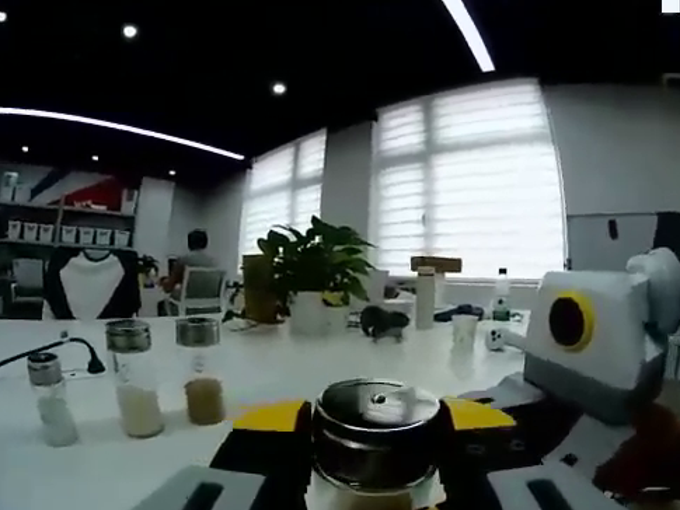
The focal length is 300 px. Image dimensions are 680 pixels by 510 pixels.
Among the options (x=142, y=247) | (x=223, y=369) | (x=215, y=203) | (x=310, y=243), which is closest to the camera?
(x=223, y=369)

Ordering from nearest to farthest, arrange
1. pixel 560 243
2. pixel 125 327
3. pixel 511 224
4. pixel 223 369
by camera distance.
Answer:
pixel 125 327
pixel 223 369
pixel 560 243
pixel 511 224

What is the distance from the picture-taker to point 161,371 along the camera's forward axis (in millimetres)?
434

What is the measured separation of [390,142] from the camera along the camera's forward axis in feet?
8.938

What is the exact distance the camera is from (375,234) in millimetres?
2738

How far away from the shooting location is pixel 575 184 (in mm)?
1537

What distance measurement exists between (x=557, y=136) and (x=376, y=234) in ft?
5.971

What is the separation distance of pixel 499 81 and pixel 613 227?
1604 mm

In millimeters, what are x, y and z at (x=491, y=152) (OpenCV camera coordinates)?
(1200, -861, 2061)

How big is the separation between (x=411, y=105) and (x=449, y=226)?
4.278 ft

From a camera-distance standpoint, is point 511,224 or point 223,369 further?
point 511,224

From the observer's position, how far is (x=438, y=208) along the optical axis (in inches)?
92.67

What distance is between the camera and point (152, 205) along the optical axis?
4314 mm

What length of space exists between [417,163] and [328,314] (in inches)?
81.09

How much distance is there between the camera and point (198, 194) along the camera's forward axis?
16.663 ft

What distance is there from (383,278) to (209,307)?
1793 millimetres

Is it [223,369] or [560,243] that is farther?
[560,243]

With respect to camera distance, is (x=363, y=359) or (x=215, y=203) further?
(x=215, y=203)

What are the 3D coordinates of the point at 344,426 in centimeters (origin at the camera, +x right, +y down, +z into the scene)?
(0.0, 5.3, 8.0)

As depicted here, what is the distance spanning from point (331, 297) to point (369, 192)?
2.054m

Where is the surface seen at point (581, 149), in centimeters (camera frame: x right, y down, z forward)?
(170.2, -81.4, 149.6)

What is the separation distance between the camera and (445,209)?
7.581 ft

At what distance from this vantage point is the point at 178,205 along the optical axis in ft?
15.598
